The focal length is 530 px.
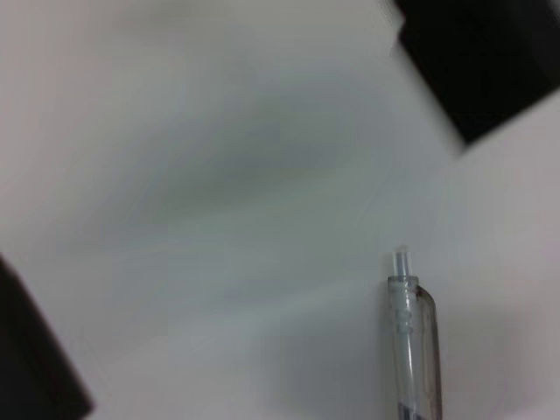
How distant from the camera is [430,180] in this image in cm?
22.0

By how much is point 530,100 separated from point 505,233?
6.0 centimetres

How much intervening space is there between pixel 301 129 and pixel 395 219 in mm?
56

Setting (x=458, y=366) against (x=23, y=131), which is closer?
(x=458, y=366)

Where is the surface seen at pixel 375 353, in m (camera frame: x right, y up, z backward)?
(0.034, -0.054, -0.201)

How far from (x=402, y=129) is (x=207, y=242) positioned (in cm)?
9.5

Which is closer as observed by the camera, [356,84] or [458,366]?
[458,366]

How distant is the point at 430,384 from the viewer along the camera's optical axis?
0.19 meters

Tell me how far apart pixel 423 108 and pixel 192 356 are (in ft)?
0.46

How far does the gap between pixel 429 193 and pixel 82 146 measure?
14.9 cm

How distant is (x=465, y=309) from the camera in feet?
0.68

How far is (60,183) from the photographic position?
227 mm

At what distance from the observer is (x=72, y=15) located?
24.6cm

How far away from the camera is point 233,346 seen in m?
0.20

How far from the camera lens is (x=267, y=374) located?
20.0cm

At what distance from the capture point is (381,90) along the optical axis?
0.759 feet

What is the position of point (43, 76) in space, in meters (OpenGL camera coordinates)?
(-0.109, 0.060, -0.240)

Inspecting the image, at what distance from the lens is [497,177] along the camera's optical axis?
219 millimetres

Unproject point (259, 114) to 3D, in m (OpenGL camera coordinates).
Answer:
(-0.012, 0.042, -0.231)

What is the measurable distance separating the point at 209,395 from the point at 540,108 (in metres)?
0.18
